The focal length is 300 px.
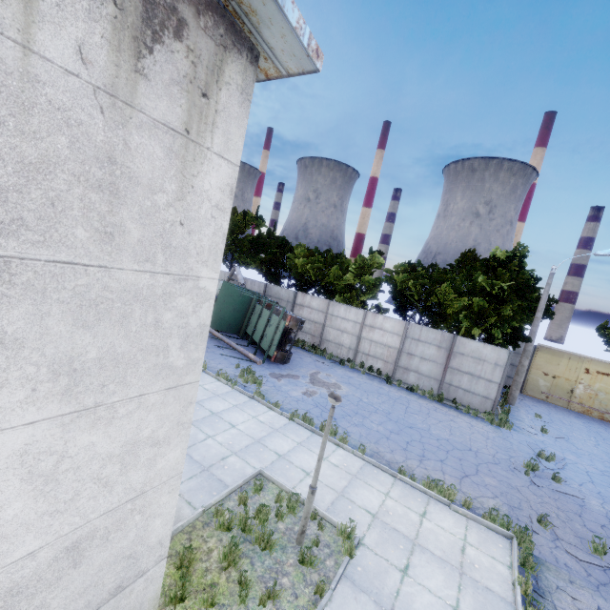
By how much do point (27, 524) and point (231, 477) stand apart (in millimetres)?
5773

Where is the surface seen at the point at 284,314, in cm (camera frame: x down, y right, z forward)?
(51, -115, 1716)

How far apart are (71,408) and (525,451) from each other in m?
16.6

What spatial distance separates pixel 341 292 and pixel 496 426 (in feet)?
38.4

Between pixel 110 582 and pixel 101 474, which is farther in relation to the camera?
pixel 110 582

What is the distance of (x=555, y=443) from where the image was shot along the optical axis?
14.8m

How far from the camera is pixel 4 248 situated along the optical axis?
215 centimetres

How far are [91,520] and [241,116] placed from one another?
472cm

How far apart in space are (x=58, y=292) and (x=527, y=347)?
23.0m

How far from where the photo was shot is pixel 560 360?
70.9 ft

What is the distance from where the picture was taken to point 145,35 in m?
2.53

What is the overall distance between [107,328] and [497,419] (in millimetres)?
18958

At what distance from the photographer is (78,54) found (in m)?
2.22

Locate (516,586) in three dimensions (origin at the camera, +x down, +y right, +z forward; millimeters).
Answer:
(5930, 4445, 6422)

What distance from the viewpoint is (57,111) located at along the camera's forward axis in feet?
7.22

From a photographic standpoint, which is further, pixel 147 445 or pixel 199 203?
pixel 147 445

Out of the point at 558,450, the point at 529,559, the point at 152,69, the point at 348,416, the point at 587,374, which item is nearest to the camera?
the point at 152,69

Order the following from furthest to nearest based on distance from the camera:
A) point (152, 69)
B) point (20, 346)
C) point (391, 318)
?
point (391, 318), point (152, 69), point (20, 346)

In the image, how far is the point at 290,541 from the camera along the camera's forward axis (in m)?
6.45

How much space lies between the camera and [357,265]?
22.1 metres

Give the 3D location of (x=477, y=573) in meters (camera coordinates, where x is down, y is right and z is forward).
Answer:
(5.90, 3.80, 6.70)

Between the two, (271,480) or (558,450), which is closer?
(271,480)

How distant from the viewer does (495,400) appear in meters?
16.4
